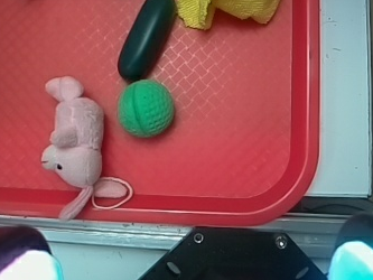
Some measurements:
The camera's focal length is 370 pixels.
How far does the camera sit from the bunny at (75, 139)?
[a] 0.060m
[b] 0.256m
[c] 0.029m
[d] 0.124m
[b]

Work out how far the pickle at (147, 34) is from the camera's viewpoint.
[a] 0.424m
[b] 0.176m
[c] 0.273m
[c]

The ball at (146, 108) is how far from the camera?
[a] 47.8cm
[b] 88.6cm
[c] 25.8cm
[c]

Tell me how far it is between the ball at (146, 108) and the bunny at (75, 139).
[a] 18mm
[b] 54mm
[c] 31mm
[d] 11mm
[b]

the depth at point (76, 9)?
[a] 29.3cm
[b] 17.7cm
[a]

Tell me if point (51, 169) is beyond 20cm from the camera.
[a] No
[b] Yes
[b]

